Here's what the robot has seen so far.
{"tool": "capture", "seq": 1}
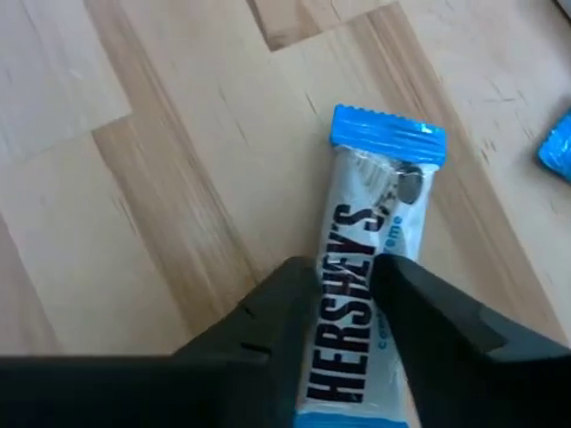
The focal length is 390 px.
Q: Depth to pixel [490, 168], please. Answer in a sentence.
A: That's 3.9 in.
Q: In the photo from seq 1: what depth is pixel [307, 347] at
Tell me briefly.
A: About 3.5 in.
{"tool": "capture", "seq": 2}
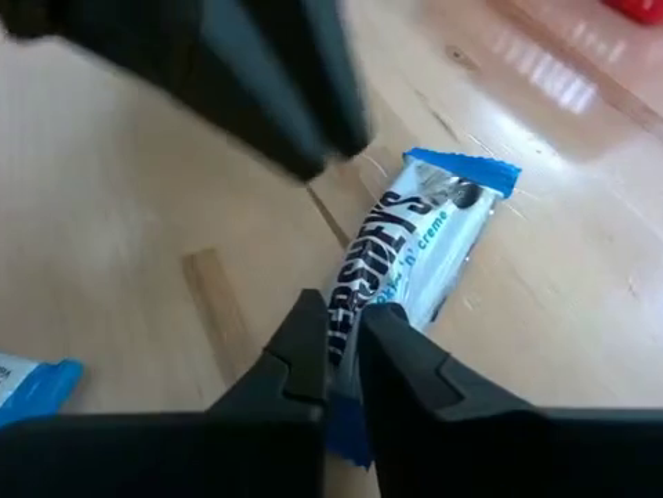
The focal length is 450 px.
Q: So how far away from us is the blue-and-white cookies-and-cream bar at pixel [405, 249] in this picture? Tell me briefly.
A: Close to 4.3 in.
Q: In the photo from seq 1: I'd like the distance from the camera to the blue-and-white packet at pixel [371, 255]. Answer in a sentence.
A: The depth is 3.5 in.
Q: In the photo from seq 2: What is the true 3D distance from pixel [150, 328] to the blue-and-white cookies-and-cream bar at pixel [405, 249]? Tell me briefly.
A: About 2.4 in, straight-line.
